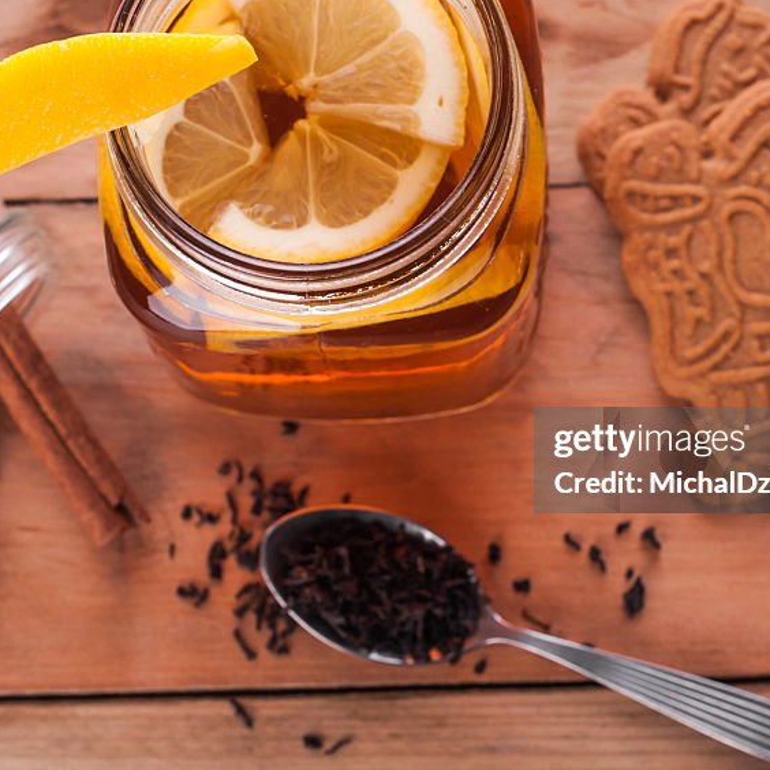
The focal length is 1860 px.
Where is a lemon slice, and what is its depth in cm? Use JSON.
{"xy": [320, 108], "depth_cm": 30.5}
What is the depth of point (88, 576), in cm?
39.9
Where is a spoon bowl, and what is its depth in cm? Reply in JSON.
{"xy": [316, 523], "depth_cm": 39.3}
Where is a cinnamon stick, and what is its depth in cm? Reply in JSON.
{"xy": [49, 441], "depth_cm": 38.8}
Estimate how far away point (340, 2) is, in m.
0.305
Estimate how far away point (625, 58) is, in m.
0.403
